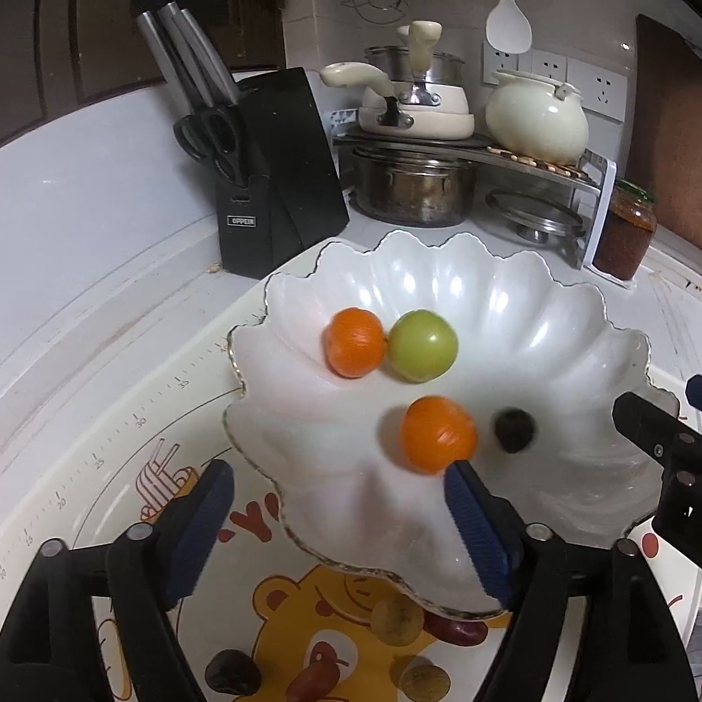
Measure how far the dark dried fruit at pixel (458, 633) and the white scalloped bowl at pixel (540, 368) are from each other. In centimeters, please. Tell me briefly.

Straight line: 20.6 centimetres.

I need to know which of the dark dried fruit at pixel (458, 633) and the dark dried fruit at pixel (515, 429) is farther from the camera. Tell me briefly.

The more distant is the dark dried fruit at pixel (515, 429).

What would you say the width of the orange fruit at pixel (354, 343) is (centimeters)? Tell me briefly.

roughly 4.2 centimetres

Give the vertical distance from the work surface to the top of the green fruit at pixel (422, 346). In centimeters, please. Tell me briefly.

Its top is 5.3 centimetres up.

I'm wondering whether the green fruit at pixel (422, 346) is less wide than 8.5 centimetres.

yes

